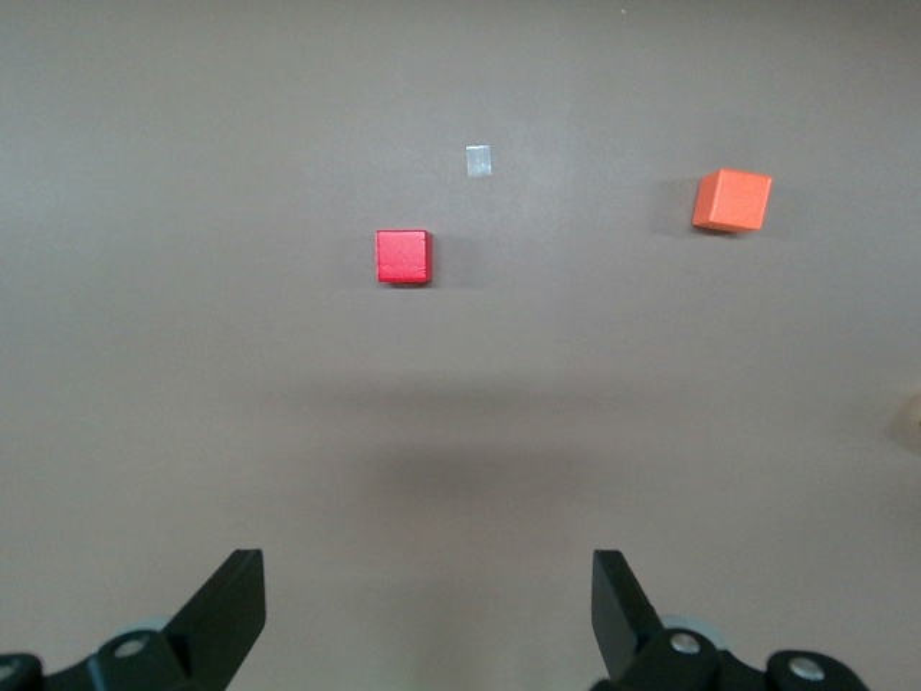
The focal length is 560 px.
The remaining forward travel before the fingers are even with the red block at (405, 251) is 38.1 cm.
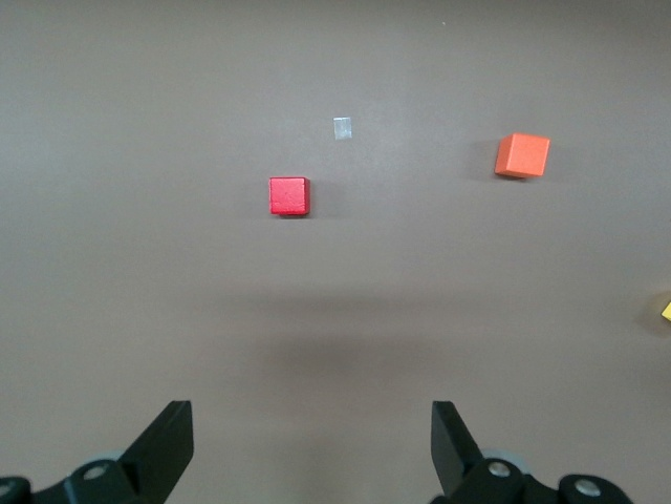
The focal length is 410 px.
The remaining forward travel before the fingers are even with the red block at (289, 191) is 39.2 cm.
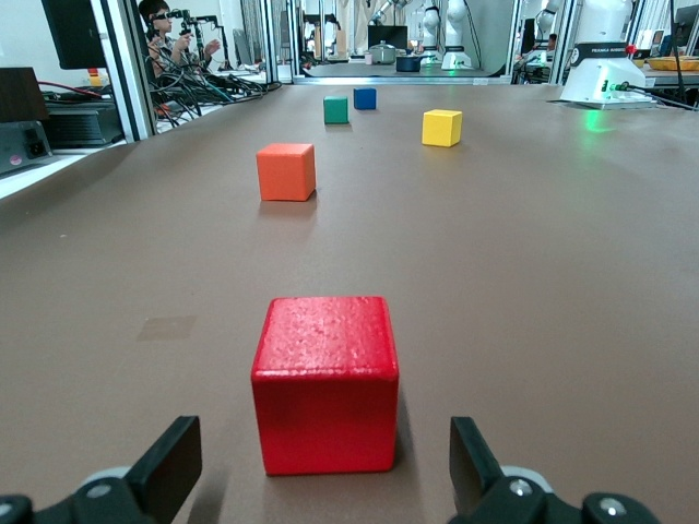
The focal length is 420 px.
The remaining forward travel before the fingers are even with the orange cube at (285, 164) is 27.1 cm.
